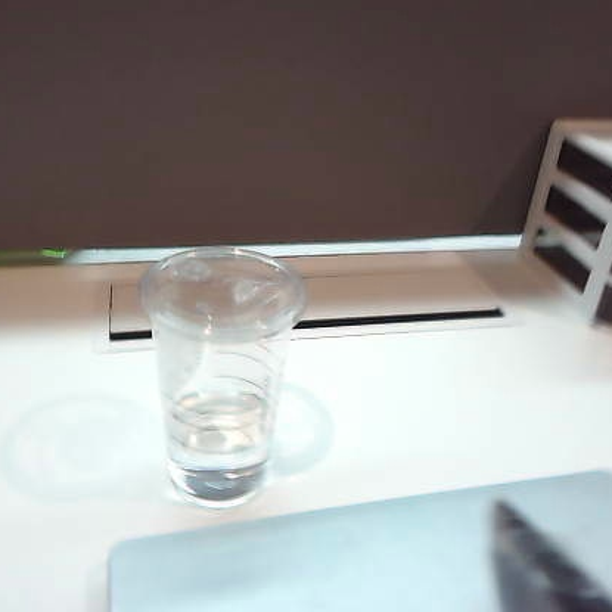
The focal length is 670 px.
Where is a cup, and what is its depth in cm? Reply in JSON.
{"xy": [223, 306], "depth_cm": 36.5}
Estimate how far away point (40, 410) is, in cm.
48.8
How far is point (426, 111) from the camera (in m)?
0.664
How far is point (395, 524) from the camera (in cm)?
39.1
